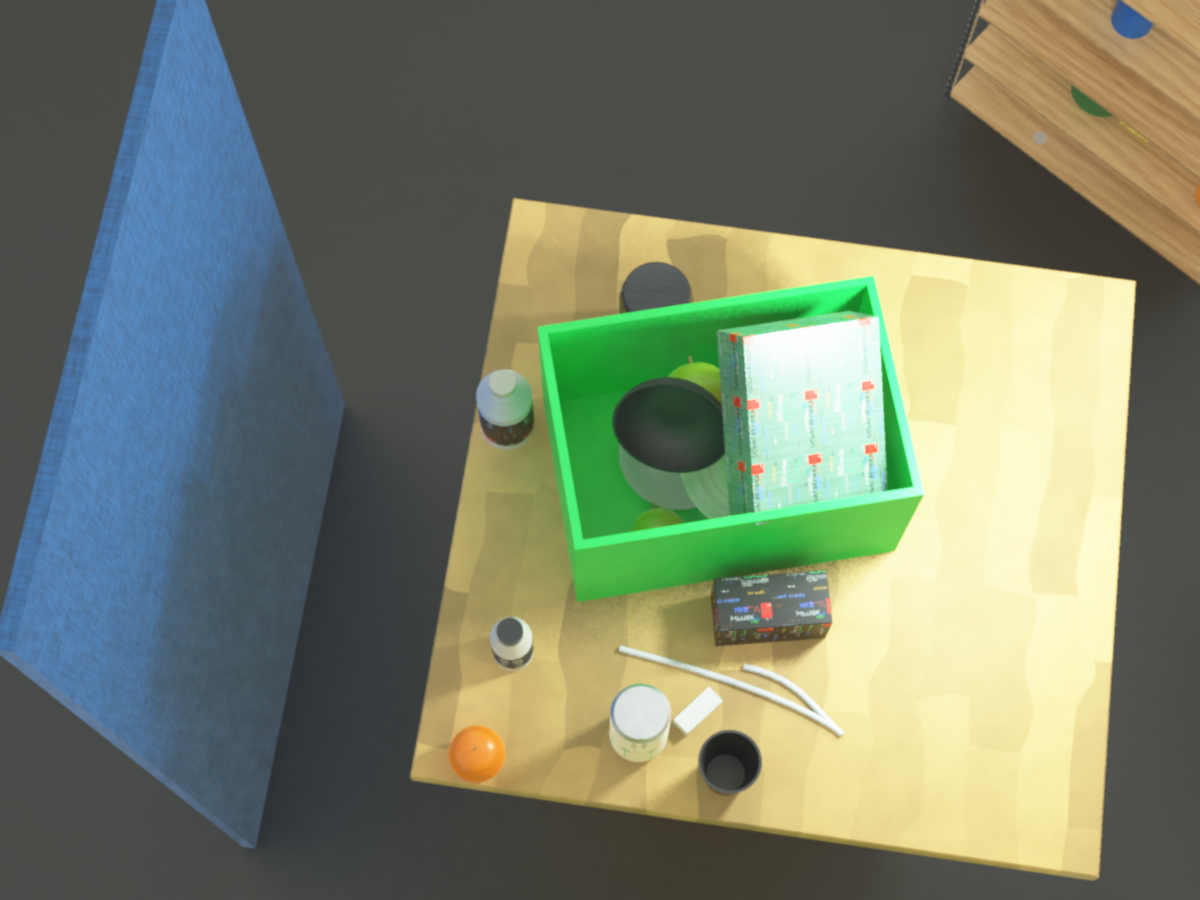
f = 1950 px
Are the camera and the box at (802, 411) separated by more than 100 centimetres? Yep.
What's the depth to the can at (639, 722)? [cm] Digits only. 212
At what distance from the camera does the surface at (854, 441) appear? [cm] Digits only. 213
Please tell me the depth of the cup at (729, 762) as seen from the camera. [cm] Digits only. 222
Could you estimate how far the surface at (642, 726) is from the camera? [cm] Digits only. 211
Please tell me the depth of the bottle at (512, 644) as seen from the camera. [cm] Digits only. 217
Distance of the cup at (729, 762) relative to the can at (639, 722)? [cm] Digits only. 16
